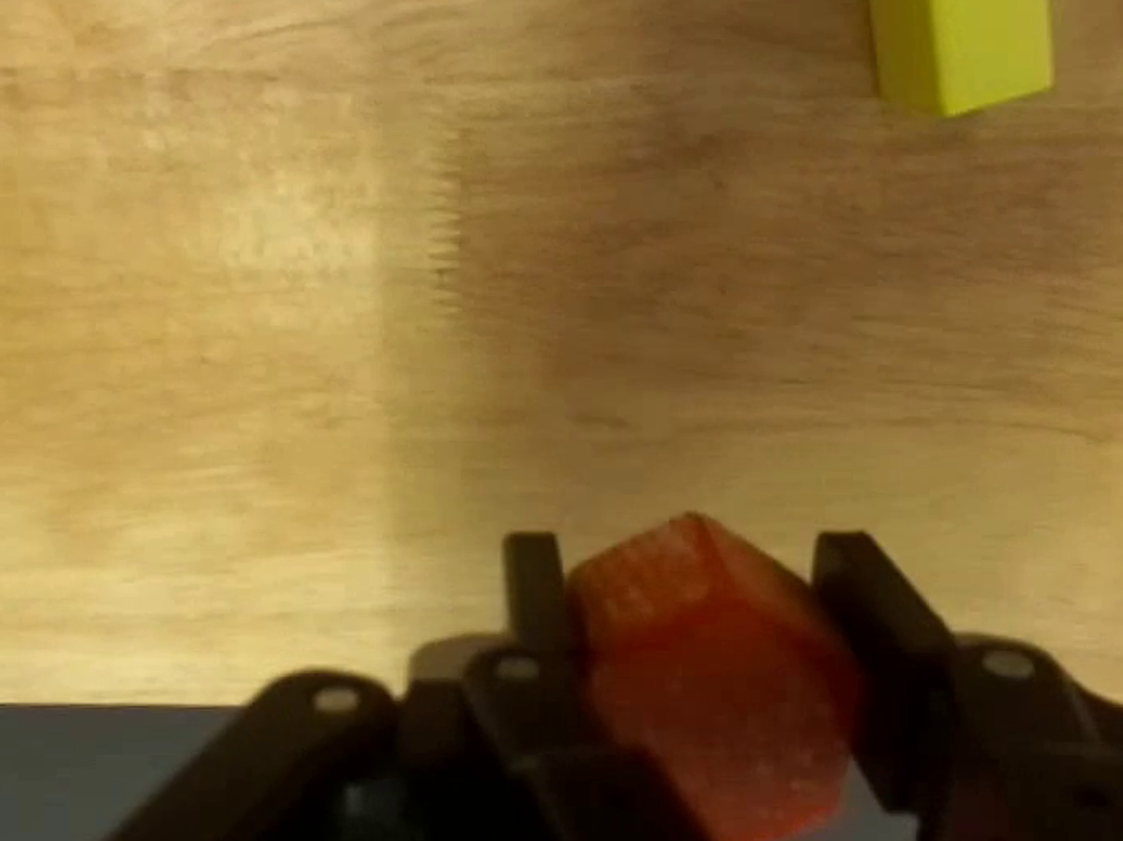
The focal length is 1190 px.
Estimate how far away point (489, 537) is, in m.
0.27
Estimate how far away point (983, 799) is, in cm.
10.7
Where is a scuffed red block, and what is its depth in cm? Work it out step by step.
Position in the image: (723, 710)
Endpoints: (606, 551), (839, 800)
Size in pixels = sqrt((839 - 606)^2 + (800 - 551)^2) = 341 px
True size ≈ 4.3 cm
Depth = focal length * true size / size in pixels = 1190 * 4.3 / 341 = 15.0 cm
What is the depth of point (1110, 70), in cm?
23.0
